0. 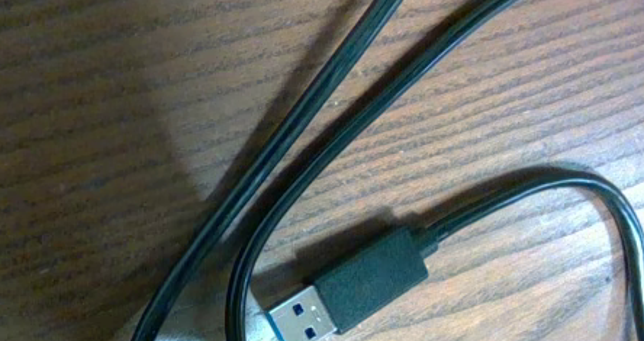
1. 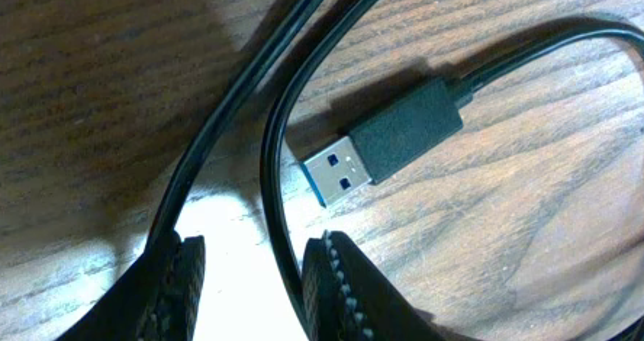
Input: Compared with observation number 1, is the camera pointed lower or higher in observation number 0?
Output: higher
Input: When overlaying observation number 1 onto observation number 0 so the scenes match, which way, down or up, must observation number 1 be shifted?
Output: down
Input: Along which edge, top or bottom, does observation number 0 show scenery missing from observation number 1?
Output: top
